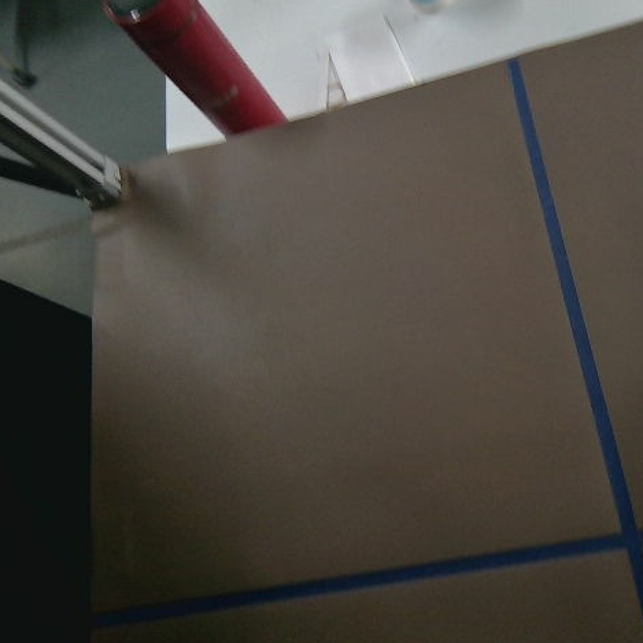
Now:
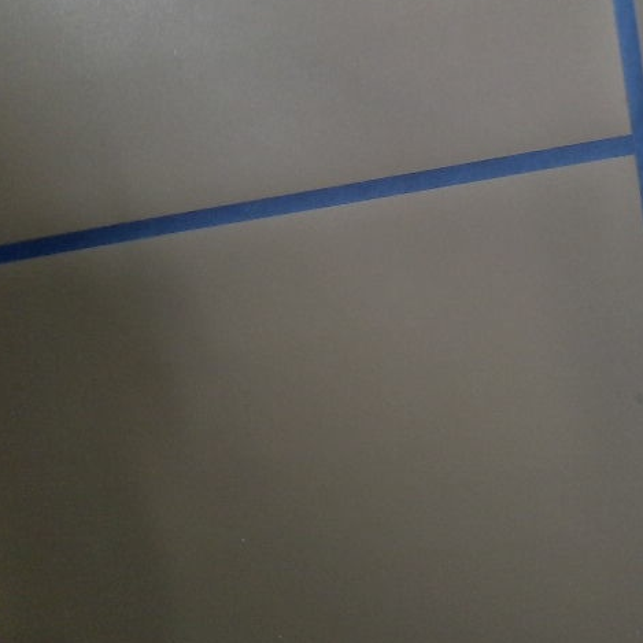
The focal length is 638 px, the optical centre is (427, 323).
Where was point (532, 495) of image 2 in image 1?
out of view
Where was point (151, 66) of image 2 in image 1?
[271, 473]
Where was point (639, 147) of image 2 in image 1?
[629, 543]
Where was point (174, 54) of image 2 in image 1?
[287, 465]
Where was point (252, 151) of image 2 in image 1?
[336, 538]
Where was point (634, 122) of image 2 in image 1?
[623, 525]
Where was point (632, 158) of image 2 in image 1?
[625, 551]
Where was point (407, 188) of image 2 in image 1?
[450, 571]
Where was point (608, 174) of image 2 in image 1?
[606, 565]
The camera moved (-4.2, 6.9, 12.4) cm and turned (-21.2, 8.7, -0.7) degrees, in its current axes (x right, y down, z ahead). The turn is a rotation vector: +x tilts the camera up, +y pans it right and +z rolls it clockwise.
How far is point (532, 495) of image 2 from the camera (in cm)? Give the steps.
Same point in image 1: out of view, so can't triangulate
Estimated depth ≈ 33.1 cm
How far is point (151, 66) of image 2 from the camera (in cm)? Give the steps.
Same point in image 1: (271, 473)
Lens distortion: small
Without the rotation = (271, 473) rotated by (21.2, -8.7, 0.7) degrees = (166, 232)
Disparity in y = 232 − 66 = 166 px
Pixels from centre = 232 − 323 = -91 px
Depth = (focal length × move down − pixels from centre × move ahead) ÷ disparity = (638 × 6.9 − (-91) × 12.4) ÷ 166 = (4402.2 − (-1128.4)) ÷ 166 = 5530.6 ÷ 166 = 33.3 cm
